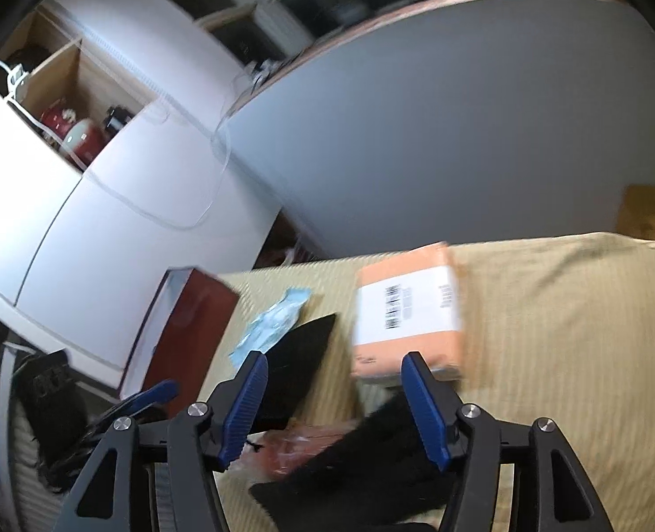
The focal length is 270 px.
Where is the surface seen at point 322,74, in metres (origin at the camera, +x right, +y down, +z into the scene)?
(-0.012, -0.362, 0.425)

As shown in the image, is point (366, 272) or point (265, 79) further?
point (265, 79)

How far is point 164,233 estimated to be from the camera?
544 mm

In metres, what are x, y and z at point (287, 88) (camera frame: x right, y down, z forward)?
(-0.083, -0.365, 0.473)

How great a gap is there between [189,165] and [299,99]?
1.025 ft

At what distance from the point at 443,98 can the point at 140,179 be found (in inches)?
25.17

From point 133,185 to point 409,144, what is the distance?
0.60m

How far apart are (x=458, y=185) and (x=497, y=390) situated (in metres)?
0.50

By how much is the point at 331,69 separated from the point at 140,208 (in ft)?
1.60

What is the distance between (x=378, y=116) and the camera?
47.5 cm

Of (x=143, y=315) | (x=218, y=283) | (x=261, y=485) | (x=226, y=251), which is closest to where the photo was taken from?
(x=261, y=485)

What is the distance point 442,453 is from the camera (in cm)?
5.8

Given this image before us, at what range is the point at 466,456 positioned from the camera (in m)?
0.05

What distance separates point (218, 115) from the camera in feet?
2.11

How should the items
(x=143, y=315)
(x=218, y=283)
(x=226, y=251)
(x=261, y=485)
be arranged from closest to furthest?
(x=261, y=485), (x=218, y=283), (x=143, y=315), (x=226, y=251)

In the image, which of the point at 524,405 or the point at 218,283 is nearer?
the point at 524,405

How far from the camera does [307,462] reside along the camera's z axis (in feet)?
0.56

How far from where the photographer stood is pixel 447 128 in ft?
1.45

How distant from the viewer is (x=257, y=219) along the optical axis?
0.75 m

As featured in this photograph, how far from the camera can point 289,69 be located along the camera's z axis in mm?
456

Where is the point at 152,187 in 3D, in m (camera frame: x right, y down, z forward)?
(-0.401, -0.187, 0.518)

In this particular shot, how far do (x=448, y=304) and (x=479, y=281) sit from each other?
0.216 feet

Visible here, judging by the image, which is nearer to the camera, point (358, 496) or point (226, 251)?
point (358, 496)
